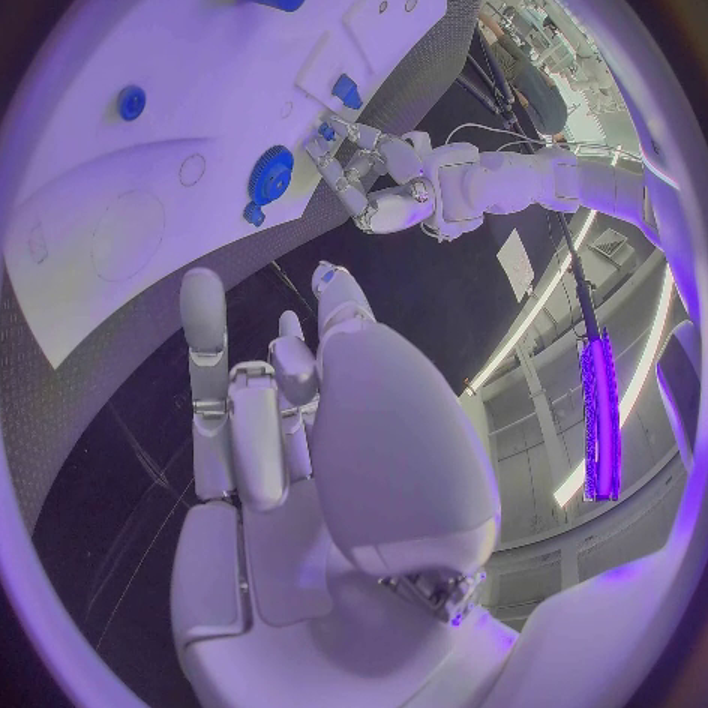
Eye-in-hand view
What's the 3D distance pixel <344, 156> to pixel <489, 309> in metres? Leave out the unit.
1.126
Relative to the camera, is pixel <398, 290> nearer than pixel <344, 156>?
no
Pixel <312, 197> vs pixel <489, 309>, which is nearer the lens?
pixel <312, 197>
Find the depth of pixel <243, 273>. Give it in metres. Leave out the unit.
0.302
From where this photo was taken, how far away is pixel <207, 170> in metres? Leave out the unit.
0.111
